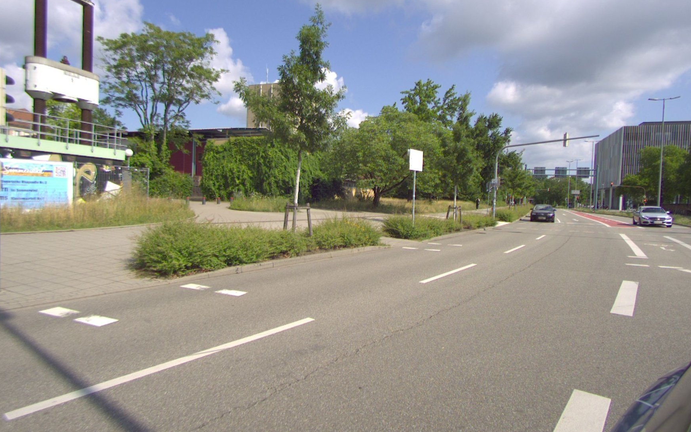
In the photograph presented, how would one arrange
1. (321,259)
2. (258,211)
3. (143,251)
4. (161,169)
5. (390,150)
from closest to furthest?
(143,251) < (321,259) < (258,211) < (390,150) < (161,169)

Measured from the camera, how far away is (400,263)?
9.33 metres

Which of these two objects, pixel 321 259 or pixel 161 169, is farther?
pixel 161 169

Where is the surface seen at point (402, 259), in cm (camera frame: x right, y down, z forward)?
(142, 105, 994)

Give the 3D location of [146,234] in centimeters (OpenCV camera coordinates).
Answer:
(-360, 32, 700)

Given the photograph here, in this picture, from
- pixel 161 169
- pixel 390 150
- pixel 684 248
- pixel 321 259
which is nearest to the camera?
pixel 321 259

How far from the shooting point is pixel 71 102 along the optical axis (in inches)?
816

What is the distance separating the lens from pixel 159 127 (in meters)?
40.8

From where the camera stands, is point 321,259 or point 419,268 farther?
point 321,259

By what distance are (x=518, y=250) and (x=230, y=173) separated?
28.2 metres

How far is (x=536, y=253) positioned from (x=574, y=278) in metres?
3.93

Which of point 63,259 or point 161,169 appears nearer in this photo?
point 63,259

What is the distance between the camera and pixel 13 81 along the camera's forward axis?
5.71 metres

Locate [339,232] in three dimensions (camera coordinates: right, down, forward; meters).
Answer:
(-0.16, 0.45, 11.07)

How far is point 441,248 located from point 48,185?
13210 millimetres

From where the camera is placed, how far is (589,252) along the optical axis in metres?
12.4

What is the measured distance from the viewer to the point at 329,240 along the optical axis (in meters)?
10.6

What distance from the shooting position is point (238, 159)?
35645mm

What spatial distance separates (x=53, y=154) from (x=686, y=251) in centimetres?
2201

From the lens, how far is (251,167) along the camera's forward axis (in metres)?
34.9

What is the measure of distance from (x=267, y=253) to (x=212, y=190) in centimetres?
2890

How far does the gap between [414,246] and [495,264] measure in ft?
12.0

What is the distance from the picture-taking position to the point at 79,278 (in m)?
6.49
